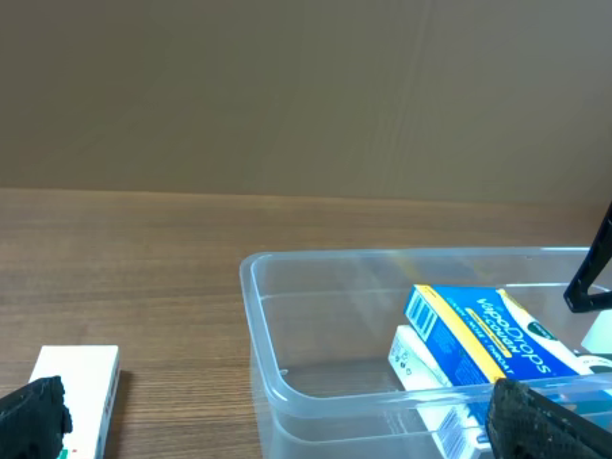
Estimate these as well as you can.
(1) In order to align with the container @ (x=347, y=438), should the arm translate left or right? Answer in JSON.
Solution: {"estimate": "right"}
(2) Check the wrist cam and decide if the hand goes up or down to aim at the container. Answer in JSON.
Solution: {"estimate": "down"}
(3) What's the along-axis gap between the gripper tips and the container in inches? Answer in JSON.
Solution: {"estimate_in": 3.1}
